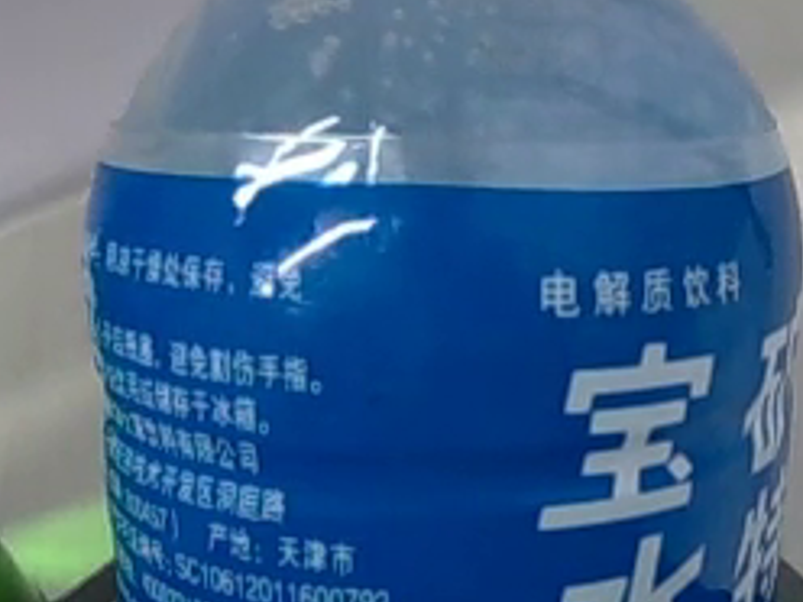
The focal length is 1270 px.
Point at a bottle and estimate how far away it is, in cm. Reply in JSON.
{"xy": [448, 267], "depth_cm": 8.0}
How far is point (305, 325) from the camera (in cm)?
8.0
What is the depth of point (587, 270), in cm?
8.2
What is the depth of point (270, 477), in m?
0.084
